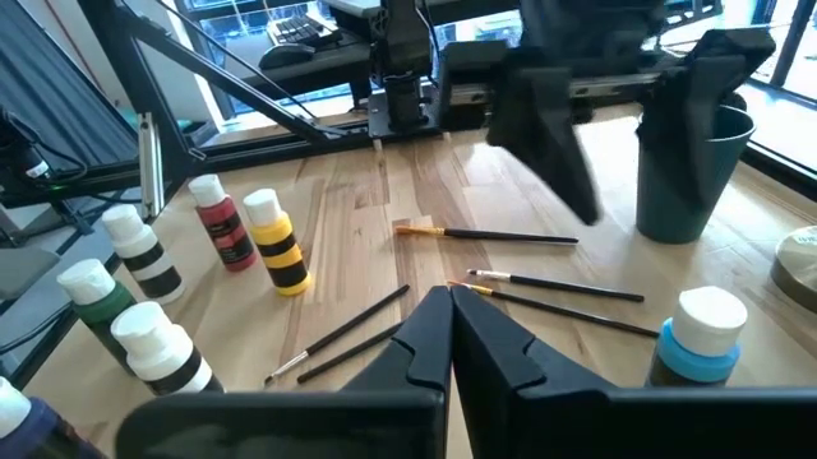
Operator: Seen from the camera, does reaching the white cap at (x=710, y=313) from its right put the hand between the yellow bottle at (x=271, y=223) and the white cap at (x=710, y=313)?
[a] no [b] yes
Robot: [a] no
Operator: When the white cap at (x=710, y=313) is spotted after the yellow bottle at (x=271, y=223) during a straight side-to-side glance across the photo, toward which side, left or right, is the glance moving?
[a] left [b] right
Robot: [b] right
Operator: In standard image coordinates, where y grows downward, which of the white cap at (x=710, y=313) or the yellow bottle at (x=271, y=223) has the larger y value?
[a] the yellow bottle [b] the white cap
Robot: [b] the white cap
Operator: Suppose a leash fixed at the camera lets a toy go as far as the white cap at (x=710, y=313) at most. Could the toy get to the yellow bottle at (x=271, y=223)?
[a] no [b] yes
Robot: [a] no
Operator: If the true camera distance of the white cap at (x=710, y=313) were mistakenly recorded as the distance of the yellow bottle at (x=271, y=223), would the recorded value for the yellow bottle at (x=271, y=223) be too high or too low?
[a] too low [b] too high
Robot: [a] too low
